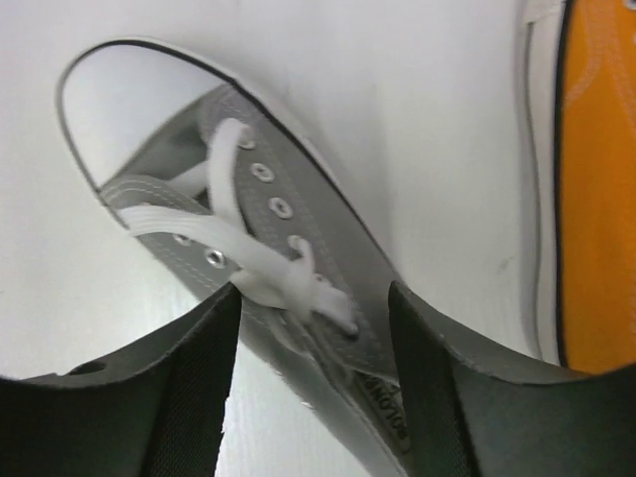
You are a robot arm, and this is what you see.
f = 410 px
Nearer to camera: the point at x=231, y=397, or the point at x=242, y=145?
point at x=242, y=145

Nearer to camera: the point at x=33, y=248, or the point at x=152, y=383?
point at x=152, y=383

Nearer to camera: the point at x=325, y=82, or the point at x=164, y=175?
point at x=164, y=175

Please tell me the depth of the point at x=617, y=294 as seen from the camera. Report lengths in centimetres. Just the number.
15.2

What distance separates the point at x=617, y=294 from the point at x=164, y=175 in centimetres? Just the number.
17.7

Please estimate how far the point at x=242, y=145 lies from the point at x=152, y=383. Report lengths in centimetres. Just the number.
10.0

